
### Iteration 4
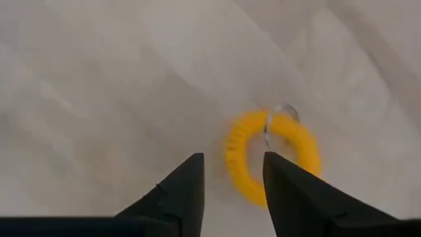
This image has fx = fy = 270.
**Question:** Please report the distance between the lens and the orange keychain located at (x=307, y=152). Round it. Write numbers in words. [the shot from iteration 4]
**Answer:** Five inches.


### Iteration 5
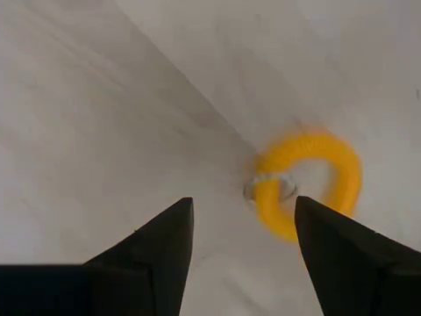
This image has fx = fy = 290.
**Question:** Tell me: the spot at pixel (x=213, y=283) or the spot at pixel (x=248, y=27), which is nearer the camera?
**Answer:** The spot at pixel (x=248, y=27).

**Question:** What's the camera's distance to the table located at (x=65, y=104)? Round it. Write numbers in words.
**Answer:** Four inches.

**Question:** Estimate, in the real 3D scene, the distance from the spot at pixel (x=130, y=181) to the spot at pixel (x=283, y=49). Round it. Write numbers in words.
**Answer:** Three inches.

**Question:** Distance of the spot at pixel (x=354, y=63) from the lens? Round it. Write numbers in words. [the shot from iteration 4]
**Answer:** Six inches.

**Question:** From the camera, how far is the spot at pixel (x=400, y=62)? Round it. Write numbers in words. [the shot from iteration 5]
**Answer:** Five inches.

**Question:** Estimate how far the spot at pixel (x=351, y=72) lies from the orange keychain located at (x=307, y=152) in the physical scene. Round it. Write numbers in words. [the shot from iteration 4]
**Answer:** Two inches.

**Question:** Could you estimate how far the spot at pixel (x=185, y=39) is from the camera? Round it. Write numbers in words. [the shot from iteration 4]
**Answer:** Five inches.

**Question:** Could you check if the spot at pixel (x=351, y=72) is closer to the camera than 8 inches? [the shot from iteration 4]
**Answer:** Yes.

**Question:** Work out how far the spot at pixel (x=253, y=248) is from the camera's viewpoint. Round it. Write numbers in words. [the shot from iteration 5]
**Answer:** Six inches.

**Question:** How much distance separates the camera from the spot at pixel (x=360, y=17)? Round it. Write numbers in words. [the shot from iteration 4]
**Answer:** Six inches.

